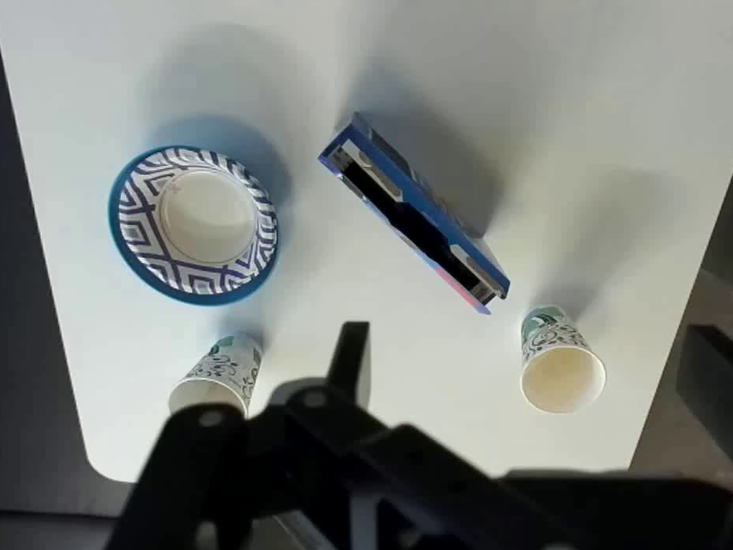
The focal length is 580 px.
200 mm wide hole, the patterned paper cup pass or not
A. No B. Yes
B.
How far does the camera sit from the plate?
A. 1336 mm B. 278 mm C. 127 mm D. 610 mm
D.
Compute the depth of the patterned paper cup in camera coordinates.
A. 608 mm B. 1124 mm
A.
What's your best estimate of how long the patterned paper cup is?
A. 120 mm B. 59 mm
A.
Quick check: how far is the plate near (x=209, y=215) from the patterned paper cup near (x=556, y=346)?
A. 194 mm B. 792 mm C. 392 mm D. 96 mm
C.
